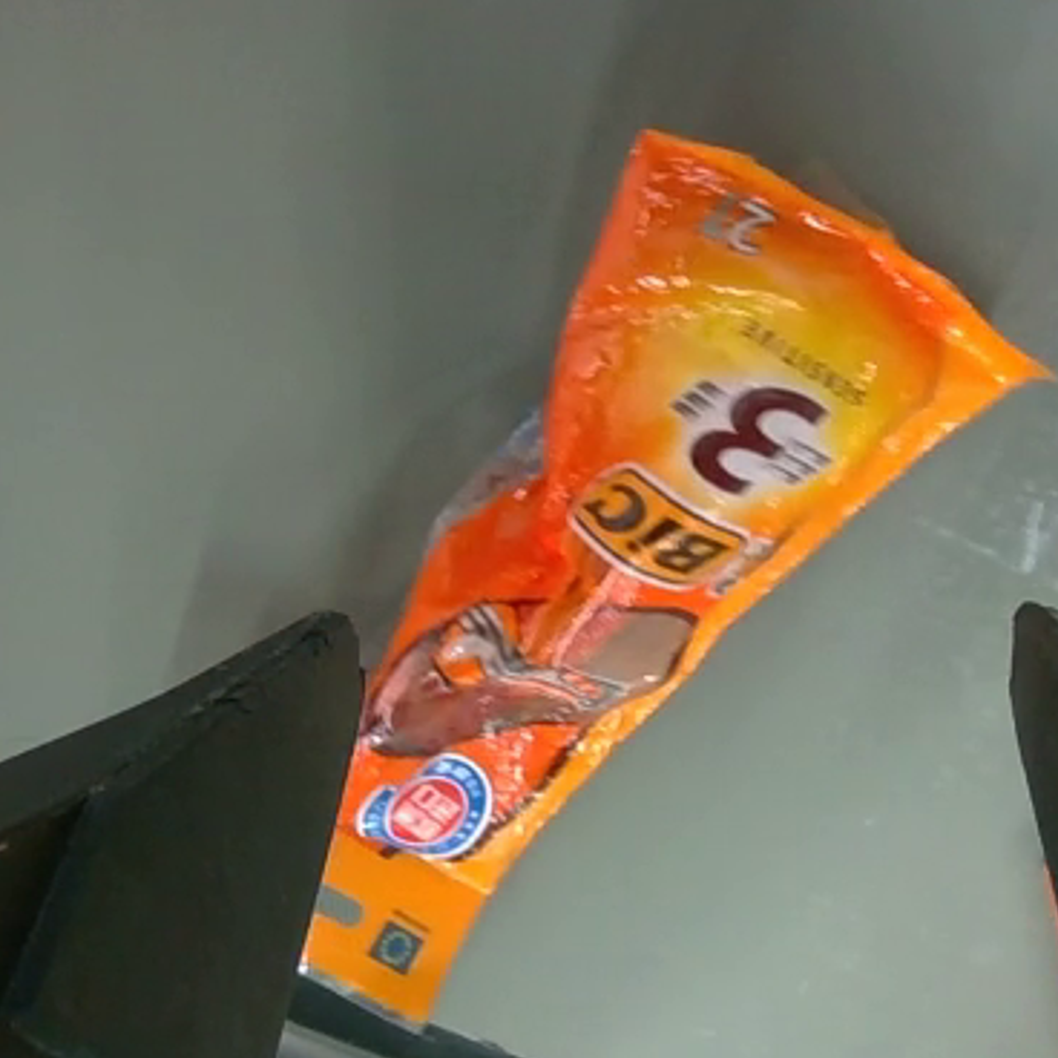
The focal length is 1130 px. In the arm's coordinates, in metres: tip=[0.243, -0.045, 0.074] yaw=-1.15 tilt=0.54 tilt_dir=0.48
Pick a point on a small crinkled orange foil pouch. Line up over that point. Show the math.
Small crinkled orange foil pouch: at (763, 360)
Where the gripper would land: (689, 549)
Gap right in the picture ≈ 0.011 m
Gap up in the picture ≈ 0.029 m
Picture right, in the arm's axes = (cos(yaw), sin(yaw)) = (cos(-1.15), sin(-1.15)) = (0.408, -0.913)
Picture up, in the arm's axes = (-sin(yaw), cos(yaw)) = (0.913, 0.408)
Move = gap right × picture right + gap up × picture up = 0.011 × (0.408, -0.913) + 0.029 × (0.913, 0.408) = (0.031, 0.002) m
Goal = tip + move = (0.243, -0.045) + (0.031, 0.002) = (0.274, -0.043) m
Distance to move = √(0.031² + 0.002²) = 0.031 m
Lined up before the move (within 0.02 m)? 0.031 ≥ 0.02, so no
